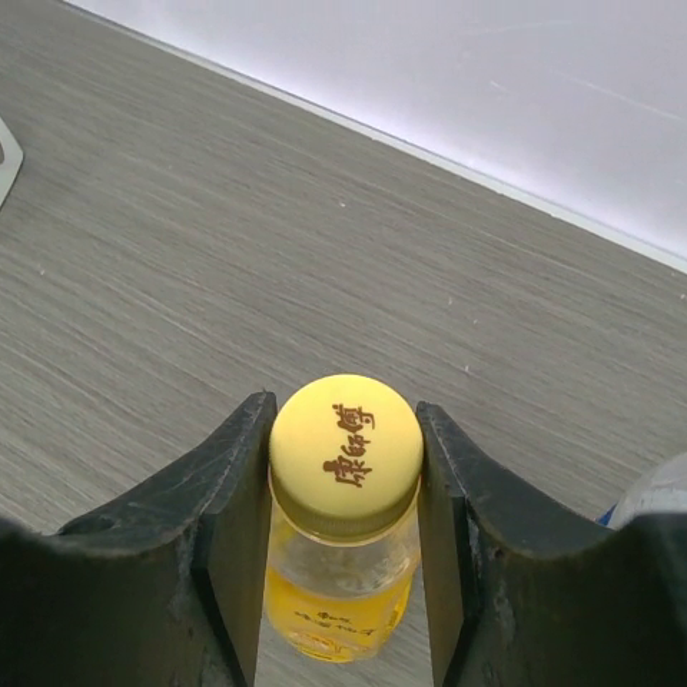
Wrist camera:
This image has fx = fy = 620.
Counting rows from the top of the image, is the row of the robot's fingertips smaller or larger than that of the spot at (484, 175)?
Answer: Larger.
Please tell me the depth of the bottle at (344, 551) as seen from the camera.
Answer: Approximately 4.9 in.
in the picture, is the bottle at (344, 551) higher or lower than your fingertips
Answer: Lower.
